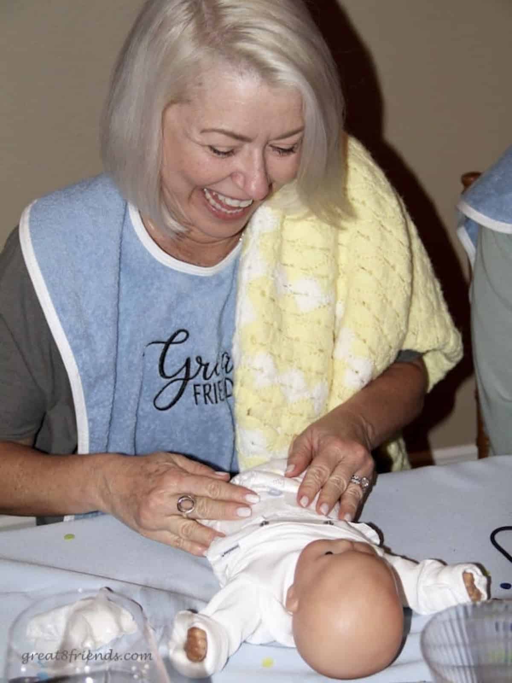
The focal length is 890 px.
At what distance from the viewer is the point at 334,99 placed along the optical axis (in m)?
1.31

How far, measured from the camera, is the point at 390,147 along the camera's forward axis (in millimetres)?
2289

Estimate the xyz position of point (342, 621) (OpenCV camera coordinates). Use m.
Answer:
(0.09, 0.28, 0.89)

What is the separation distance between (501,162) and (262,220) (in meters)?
0.44

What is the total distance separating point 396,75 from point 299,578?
1.59 meters

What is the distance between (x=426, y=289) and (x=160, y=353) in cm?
48

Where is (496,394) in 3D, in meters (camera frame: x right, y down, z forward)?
(0.42, 0.09, 1.54)

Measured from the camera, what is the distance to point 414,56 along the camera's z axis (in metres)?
2.21

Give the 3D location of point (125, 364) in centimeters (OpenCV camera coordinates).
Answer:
(-20, 4, 138)

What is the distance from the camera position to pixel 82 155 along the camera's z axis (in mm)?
2078

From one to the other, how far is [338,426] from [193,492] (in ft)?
1.02

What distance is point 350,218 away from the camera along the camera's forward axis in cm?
149

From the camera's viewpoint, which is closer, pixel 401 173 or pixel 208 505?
pixel 208 505

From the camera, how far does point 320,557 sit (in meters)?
0.97

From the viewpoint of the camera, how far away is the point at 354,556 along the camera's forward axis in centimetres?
95

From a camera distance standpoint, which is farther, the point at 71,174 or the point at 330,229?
the point at 71,174

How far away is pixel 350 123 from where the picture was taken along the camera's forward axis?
2215 millimetres

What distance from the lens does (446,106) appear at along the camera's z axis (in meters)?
2.29

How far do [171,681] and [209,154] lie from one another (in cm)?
70

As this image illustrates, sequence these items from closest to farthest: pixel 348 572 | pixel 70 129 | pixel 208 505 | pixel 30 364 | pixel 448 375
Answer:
pixel 348 572, pixel 208 505, pixel 30 364, pixel 70 129, pixel 448 375

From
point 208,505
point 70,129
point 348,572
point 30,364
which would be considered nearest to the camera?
point 348,572

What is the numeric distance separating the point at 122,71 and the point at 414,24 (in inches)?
44.6

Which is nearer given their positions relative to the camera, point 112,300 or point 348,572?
point 348,572
